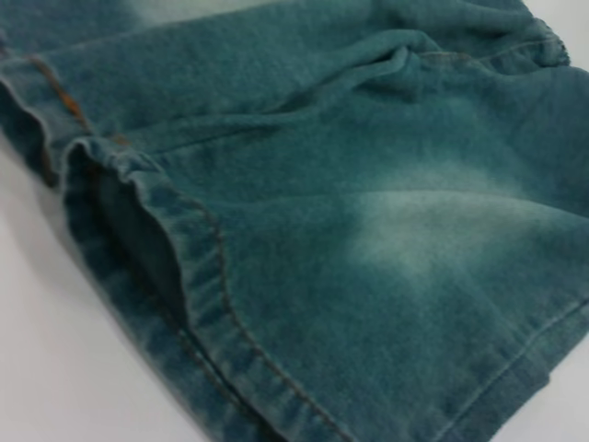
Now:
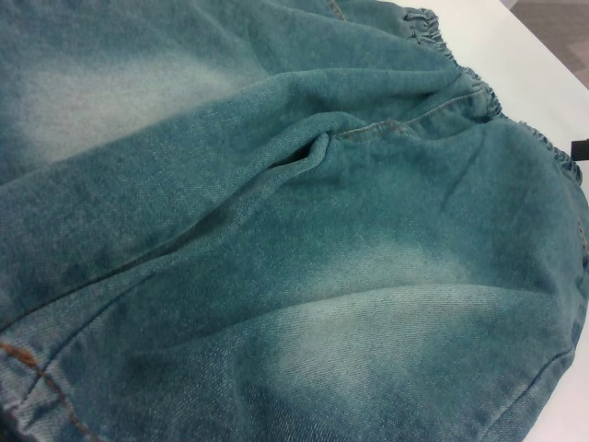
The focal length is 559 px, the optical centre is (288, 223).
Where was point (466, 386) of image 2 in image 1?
[520, 295]
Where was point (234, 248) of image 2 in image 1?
[313, 137]
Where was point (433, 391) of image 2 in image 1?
[489, 293]
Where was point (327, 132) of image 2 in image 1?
[407, 45]
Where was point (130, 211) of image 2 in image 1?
[230, 76]
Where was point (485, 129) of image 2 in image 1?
[555, 72]
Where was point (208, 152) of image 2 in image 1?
[298, 41]
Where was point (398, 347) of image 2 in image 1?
[459, 249]
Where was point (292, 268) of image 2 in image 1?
[364, 165]
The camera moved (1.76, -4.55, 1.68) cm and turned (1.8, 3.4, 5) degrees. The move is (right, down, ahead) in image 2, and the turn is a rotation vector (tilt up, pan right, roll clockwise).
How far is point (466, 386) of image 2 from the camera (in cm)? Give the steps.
Same point in image 1: (520, 295)
Lens distortion: small
Without the rotation = (520, 295) rotated by (-1.8, -3.4, -5) degrees = (489, 292)
Disparity in y = 292 − 386 = -94 px
Pixels from centre = 292 − 223 = 69 px
Depth = (focal length × move down − pixels from centre × move ahead) ÷ disparity = (559 × (-4.55) − 69 × 1.68) ÷ (-94) = (-2543.45 − 115.92) ÷ (-94) = -2659.37 ÷ (-94) = 28.3 cm
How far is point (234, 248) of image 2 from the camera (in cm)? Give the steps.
Same point in image 1: (313, 137)
Lens distortion: small
Without the rotation = (313, 137) rotated by (-1.8, -3.4, -5) degrees = (273, 155)
Disparity in y = 155 − 248 = -93 px
Pixels from centre = 155 − 223 = -68 px
Depth = (focal length × move down − pixels from centre × move ahead) ÷ disparity = (559 × (-4.55) − (-68) × 1.68) ÷ (-93) = (-2543.45 − (-114.24)) ÷ (-93) = -2429.21 ÷ (-93) = 26.1 cm
